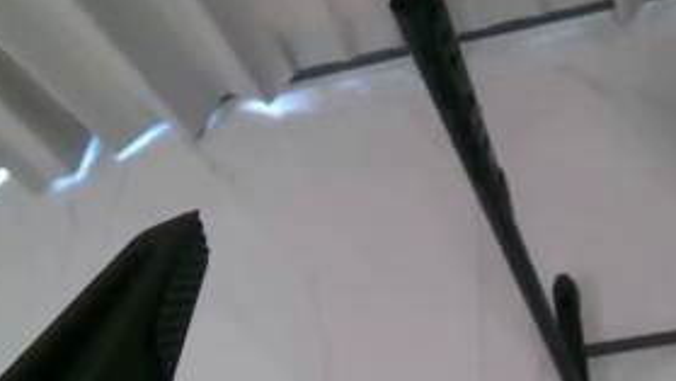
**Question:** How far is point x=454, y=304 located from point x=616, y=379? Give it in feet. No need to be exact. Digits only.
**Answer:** 1

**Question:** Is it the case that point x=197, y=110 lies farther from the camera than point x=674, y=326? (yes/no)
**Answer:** Yes.

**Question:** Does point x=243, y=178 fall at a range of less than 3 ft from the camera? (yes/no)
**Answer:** No.

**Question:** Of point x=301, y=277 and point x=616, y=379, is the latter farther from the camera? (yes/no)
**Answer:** No.

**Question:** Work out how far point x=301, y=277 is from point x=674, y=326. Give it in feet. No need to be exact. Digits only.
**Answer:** 2

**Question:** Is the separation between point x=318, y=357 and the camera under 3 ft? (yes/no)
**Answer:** No.

